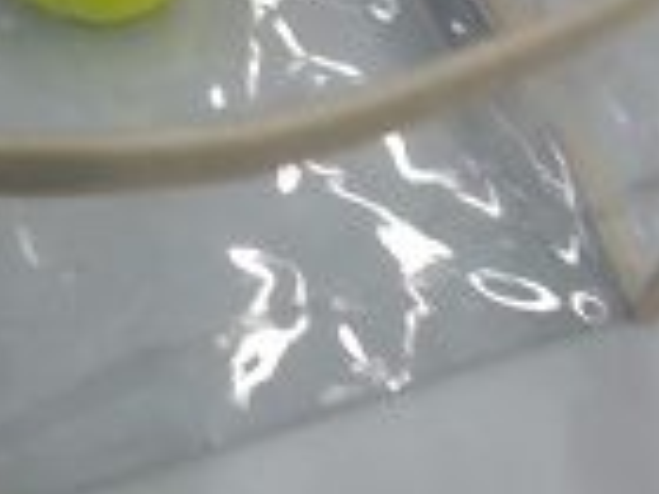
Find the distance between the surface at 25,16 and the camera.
Approximately 354 millimeters
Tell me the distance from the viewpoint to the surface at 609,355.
Approximately 339 millimeters
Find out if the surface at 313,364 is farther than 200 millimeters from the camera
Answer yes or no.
Yes
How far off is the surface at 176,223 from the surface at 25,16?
Approximately 96 millimeters
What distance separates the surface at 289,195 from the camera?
Approximately 344 millimeters
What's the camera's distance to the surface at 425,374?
Approximately 330 millimeters
